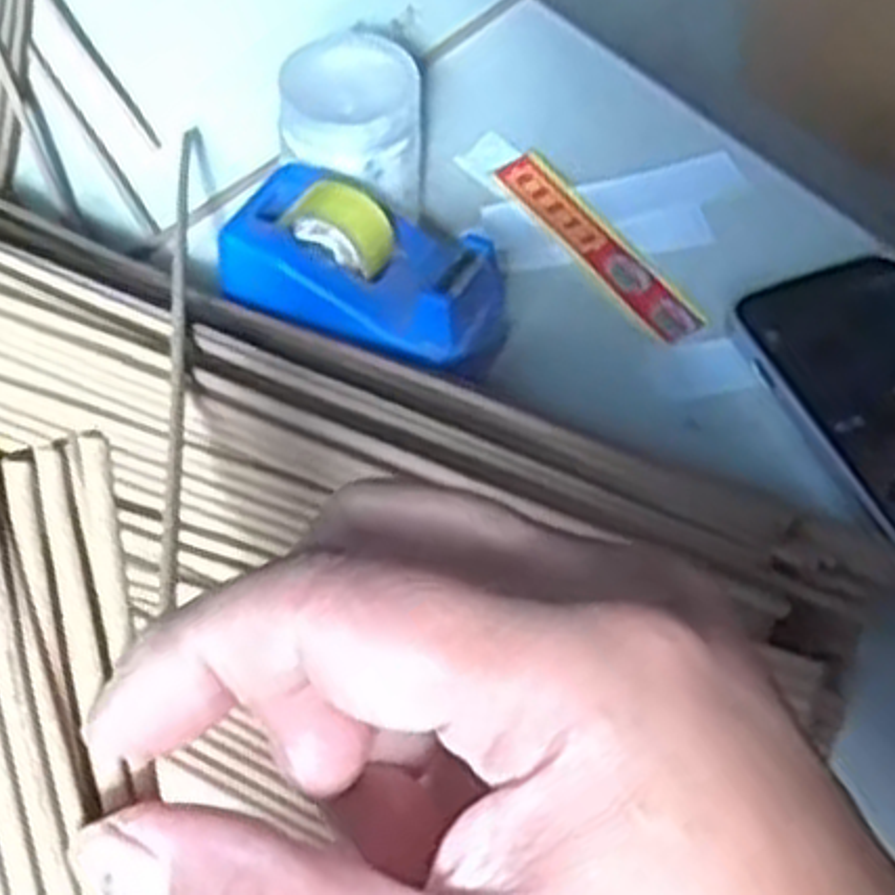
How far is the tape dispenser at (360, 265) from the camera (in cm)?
57.1
